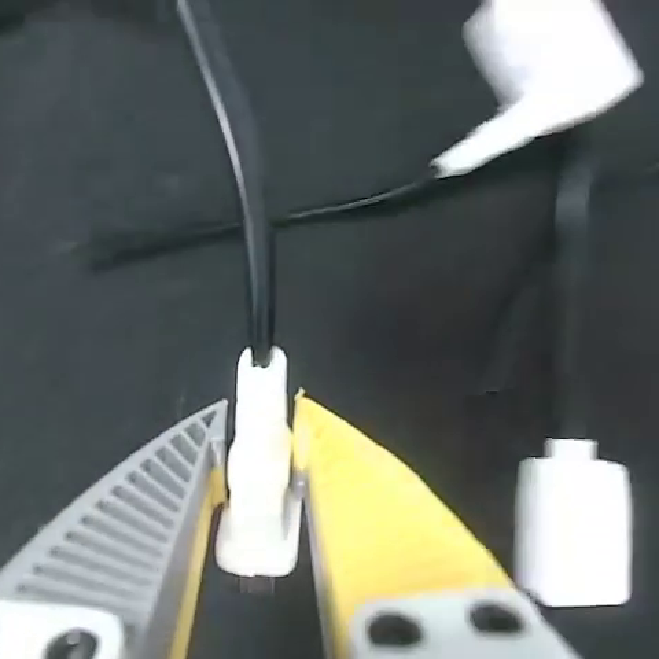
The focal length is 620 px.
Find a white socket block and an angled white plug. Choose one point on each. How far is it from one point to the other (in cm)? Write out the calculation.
White socket block: pixel (573, 527), depth ≈ 21.3 cm
Angled white plug: pixel (551, 62), depth ≈ 20.5 cm
Offset in the image plane ≈ 15.6 cm
Depth offset = 21.3 - 20.5 = 0.8 cm
Total distance = √(offset in the image plane² + depth offset²) = √(15.6² + 0.8²) = 15.6 cm
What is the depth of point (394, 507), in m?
0.101
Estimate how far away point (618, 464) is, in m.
0.236
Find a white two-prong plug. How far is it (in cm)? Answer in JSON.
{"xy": [257, 481], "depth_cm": 11.9}
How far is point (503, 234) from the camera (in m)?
0.229
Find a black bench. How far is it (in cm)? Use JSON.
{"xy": [13, 275], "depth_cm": 20.5}
